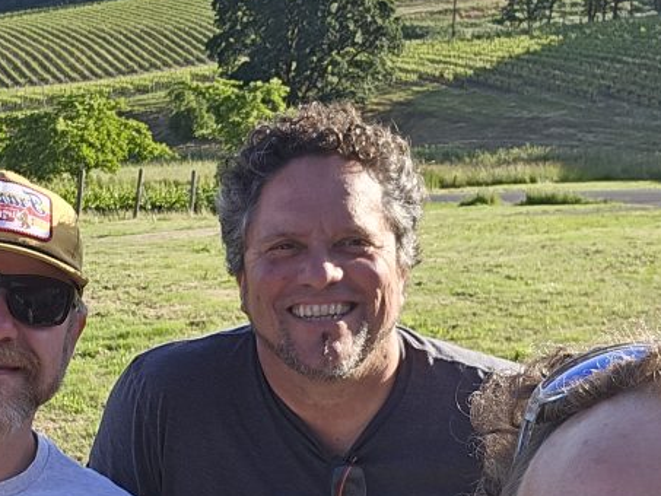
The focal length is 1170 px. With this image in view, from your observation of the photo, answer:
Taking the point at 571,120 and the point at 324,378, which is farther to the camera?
the point at 571,120

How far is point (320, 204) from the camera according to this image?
289 cm

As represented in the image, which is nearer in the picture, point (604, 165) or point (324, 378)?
point (324, 378)

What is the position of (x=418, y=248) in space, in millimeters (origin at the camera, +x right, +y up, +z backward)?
(224, -4, -3143)

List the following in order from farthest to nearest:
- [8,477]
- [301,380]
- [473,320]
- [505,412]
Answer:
[473,320] > [301,380] > [8,477] > [505,412]

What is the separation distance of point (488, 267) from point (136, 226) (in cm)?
1179

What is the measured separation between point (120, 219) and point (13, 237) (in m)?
28.8

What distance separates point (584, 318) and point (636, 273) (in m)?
3.79

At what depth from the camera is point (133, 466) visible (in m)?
2.88

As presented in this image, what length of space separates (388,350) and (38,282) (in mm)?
866

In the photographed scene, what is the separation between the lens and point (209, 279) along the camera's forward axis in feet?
56.5

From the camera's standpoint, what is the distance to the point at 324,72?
64.3 metres

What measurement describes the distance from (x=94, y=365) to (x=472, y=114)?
52091 mm

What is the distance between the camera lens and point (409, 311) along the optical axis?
45.8 feet

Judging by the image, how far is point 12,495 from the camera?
2.31m

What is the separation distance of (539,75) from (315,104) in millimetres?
67663

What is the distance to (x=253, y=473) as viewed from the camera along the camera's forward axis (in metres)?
2.75

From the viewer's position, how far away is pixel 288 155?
2963 mm

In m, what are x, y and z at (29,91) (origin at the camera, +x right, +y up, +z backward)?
(-18.19, 9.57, -70.46)

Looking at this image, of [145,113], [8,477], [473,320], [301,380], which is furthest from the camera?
[145,113]

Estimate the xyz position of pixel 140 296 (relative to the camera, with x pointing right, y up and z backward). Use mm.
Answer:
(-2532, -644, -15545)

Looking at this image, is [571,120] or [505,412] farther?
[571,120]

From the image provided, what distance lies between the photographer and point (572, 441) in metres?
1.53
